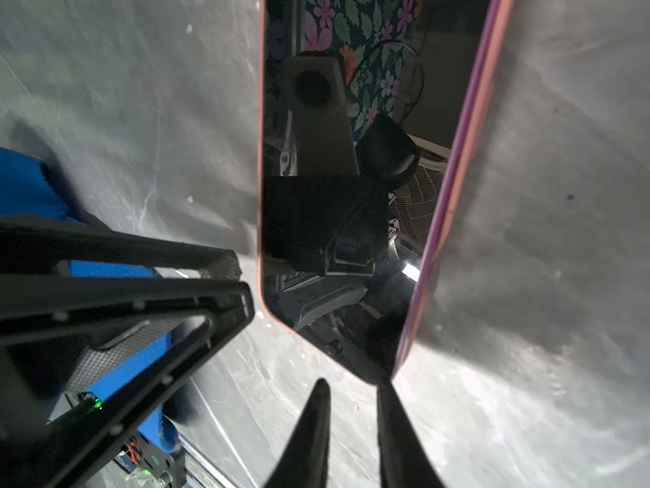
The camera is separated from the surface at (x=61, y=137) by twenty-one centimetres.
The surface at (x=212, y=264) has a depth from the camera of thirteen centimetres.
The distance from the camera to the surface at (x=605, y=423) is eight centimetres.
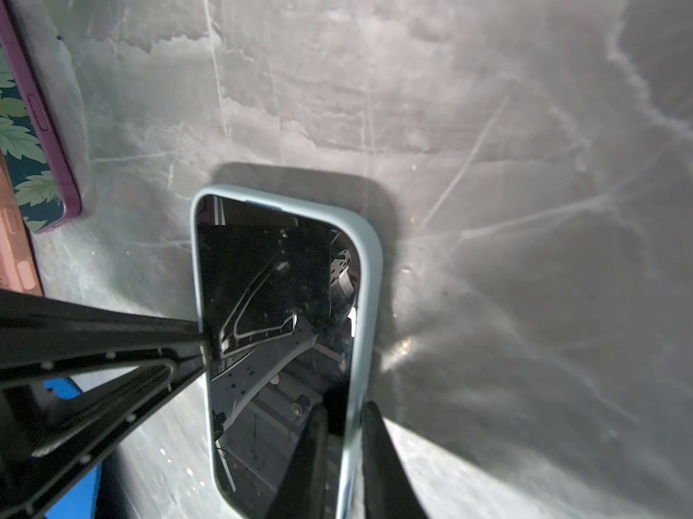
The camera is separated from the surface at (x=604, y=449) by seven centimetres.
The surface at (x=107, y=336) has a depth from the camera of ten centimetres.
The distance from the camera to the surface at (x=391, y=134) is eight centimetres.
